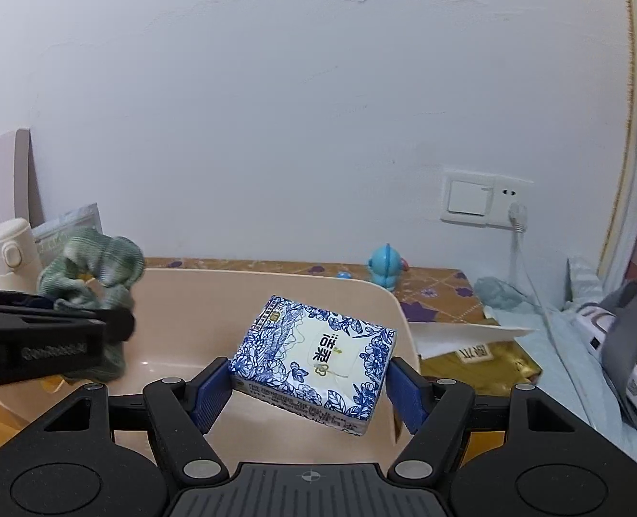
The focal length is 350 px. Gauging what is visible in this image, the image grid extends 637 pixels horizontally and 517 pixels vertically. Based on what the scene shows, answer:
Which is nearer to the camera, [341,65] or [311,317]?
[311,317]

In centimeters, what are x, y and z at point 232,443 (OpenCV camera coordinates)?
(-7.5, 16.1, 27.8)

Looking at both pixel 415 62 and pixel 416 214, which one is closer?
pixel 415 62

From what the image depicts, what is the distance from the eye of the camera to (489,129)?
0.508 m

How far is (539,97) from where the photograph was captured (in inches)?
18.68

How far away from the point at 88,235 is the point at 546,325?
1.692 ft

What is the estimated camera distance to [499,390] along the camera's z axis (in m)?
0.267

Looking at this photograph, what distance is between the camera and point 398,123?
20.35 inches

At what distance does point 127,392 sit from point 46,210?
20.40 inches

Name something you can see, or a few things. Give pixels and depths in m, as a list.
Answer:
- cloth (90,270): 0.169 m
- blue-and-white tissue pack (316,357): 0.131 m
- wall switch (484,199): 0.552 m

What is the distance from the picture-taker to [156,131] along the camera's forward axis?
0.530 m

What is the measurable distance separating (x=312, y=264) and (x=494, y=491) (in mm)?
567

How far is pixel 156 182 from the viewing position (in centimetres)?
56.7

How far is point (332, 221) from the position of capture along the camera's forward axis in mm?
588

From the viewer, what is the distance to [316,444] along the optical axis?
0.281 m

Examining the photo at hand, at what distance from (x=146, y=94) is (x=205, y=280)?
0.387m

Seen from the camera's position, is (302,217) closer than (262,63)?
No

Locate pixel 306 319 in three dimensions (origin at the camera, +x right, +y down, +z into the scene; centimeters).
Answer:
(-0.5, 2.5, 14.4)
